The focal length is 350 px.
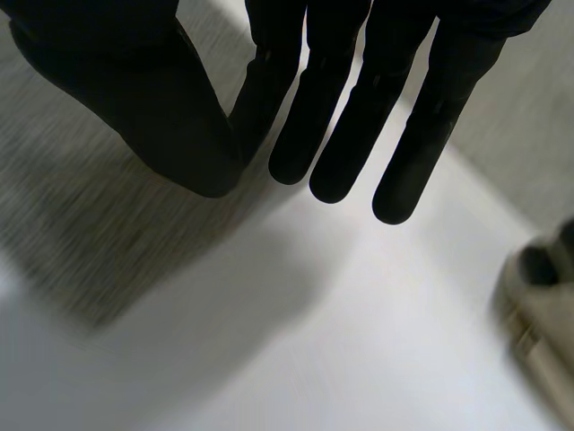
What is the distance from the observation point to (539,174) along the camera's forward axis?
0.575 metres

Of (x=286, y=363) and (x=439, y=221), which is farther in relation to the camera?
(x=439, y=221)

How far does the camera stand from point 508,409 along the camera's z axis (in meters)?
0.212

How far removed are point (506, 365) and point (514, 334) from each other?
0.037 m

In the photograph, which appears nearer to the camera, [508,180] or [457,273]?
[457,273]

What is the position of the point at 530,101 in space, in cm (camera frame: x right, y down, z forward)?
(39.2, -17.6, 55.5)

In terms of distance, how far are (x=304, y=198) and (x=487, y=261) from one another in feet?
0.759

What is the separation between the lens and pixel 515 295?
299 millimetres

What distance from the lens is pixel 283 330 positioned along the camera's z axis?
16.2cm

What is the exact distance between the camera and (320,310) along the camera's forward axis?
7.13 inches

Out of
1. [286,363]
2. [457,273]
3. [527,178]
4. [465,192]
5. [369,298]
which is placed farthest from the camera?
[527,178]

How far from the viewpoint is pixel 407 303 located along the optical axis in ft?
0.741

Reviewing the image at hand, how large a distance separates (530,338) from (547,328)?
18 mm

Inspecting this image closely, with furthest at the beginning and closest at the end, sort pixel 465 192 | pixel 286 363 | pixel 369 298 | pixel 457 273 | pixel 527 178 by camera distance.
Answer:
pixel 527 178 > pixel 465 192 > pixel 457 273 > pixel 369 298 > pixel 286 363

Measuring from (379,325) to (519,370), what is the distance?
0.429ft

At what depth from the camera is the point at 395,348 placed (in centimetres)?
19.3

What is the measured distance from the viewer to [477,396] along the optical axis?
20.5 centimetres

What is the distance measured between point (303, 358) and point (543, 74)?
61.1cm

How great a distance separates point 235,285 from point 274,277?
2.3cm

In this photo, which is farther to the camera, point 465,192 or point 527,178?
point 527,178

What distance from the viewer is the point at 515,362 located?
249 millimetres

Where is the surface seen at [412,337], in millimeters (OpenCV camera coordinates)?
(75, 73, 207)

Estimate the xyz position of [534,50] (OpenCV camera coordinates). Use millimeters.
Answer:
(384, -248, 536)
